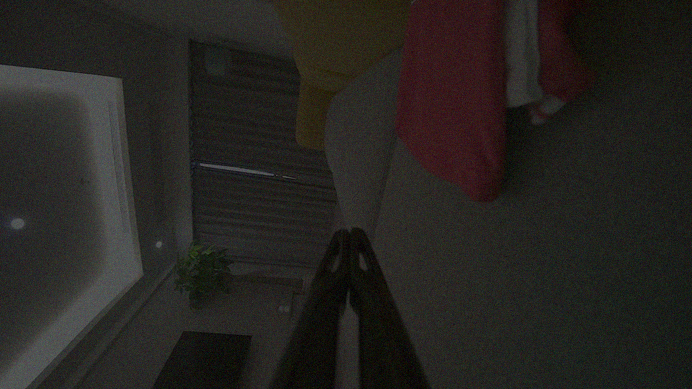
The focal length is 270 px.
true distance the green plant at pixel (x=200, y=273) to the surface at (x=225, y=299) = 0.48 m
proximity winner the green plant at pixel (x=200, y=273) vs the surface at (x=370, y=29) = the surface at (x=370, y=29)
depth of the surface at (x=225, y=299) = 3.38 m
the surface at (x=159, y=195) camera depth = 3.45 m
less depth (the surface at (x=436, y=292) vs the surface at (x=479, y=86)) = the surface at (x=479, y=86)
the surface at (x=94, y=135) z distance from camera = 2.43 m
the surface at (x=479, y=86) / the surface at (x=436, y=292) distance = 0.15 m
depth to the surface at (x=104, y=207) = 2.70 m
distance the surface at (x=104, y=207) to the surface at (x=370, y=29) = 3.35 m
